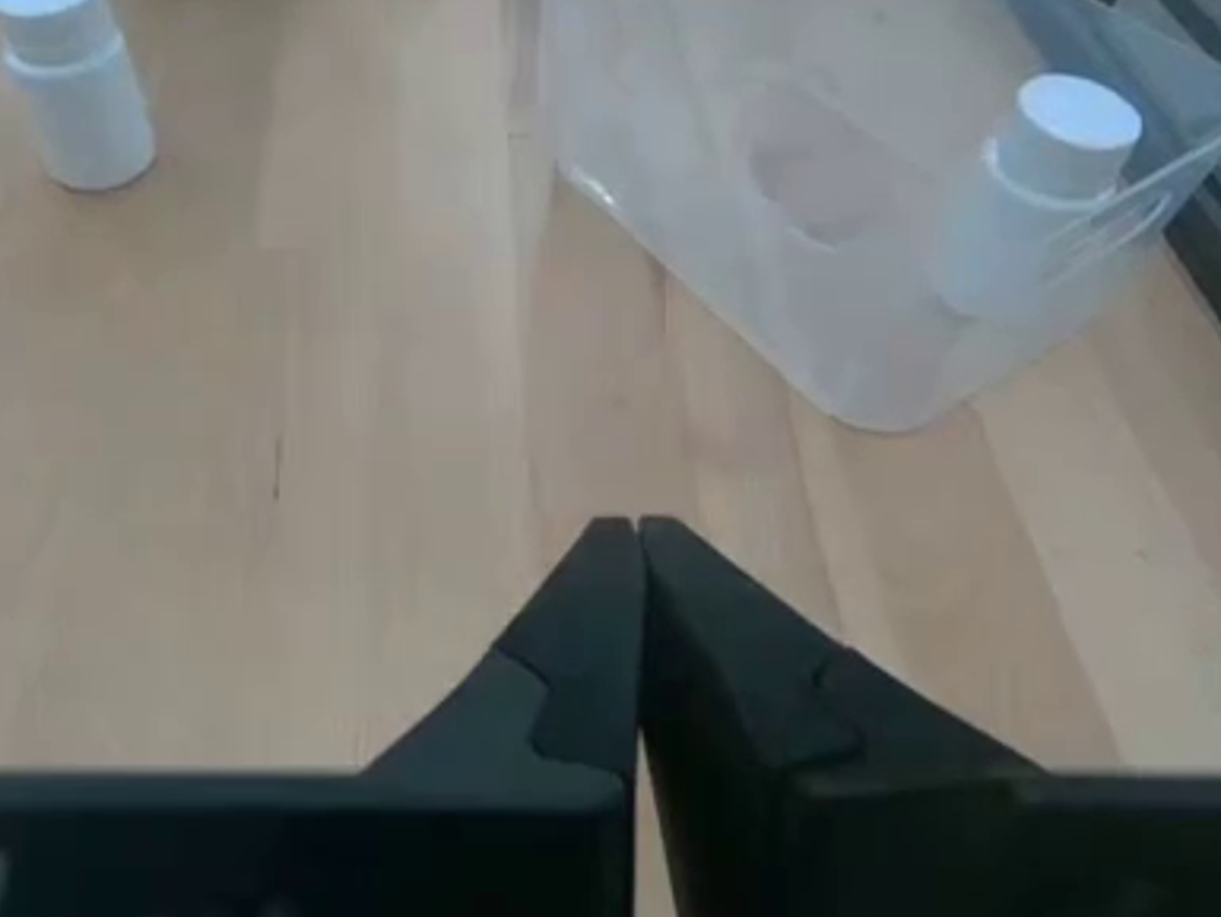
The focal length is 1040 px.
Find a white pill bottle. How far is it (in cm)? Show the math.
Location: (71, 71)
Endpoints: (27, 91), (128, 55)
Apparent span = sqrt((128 - 27)**2 + (91 - 55)**2) = 107 px
Actual span ~ 3.6 cm
Depth = focal length * actual span / apparent span = 1040 * 3.6 / 107 = 35.0 cm
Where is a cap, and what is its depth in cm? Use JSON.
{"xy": [49, 4], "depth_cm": 33.5}
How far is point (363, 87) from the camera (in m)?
0.43
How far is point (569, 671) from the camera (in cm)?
7.4
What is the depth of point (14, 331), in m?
0.34
